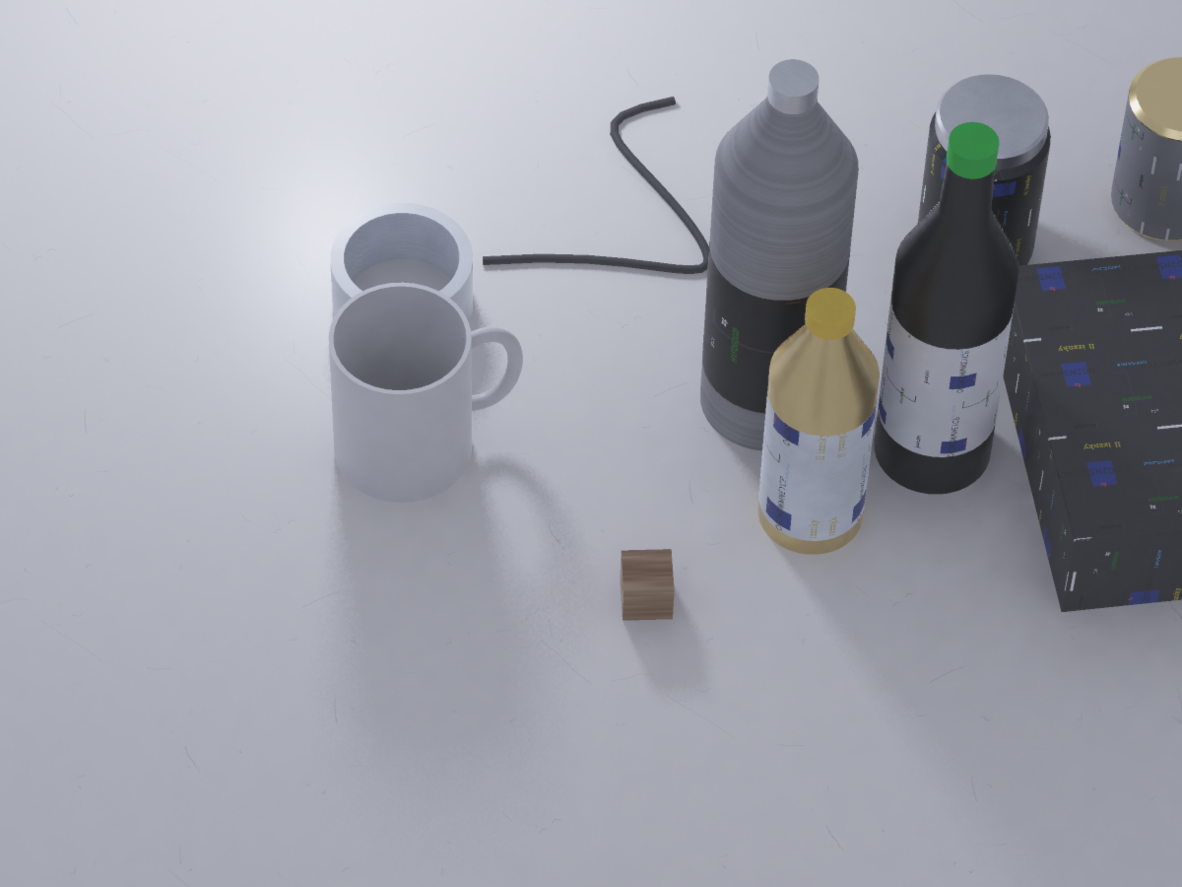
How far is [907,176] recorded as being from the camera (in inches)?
114.70

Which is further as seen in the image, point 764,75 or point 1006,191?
point 764,75

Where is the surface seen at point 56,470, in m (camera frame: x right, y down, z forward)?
(-0.343, 0.017, 2.750)

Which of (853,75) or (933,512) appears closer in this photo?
(933,512)

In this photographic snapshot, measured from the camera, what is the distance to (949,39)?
9.810ft

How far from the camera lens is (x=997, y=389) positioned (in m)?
2.695

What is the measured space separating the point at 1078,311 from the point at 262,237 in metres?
0.550

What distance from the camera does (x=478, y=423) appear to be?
9.119 ft

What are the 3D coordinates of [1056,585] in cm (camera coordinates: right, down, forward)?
(29.4, 9.0, 270.4)

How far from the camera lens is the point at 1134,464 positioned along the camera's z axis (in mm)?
2672

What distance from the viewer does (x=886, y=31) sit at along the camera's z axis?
9.823ft

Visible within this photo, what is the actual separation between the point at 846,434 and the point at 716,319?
0.128 meters

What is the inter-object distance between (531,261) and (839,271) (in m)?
0.282

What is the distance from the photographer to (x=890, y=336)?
2.667m

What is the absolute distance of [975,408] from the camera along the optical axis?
105.80 inches

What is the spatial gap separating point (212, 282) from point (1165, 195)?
0.636 meters
